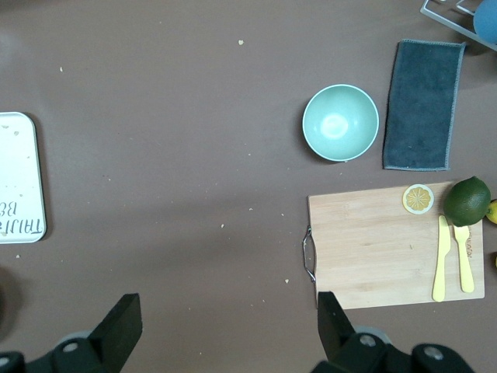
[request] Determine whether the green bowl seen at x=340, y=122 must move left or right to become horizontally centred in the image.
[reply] Left
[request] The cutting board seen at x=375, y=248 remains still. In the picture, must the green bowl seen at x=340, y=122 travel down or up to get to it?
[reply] Down
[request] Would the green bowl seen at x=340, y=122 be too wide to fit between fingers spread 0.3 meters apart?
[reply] No
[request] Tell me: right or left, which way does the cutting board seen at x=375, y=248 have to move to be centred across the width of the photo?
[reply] Left
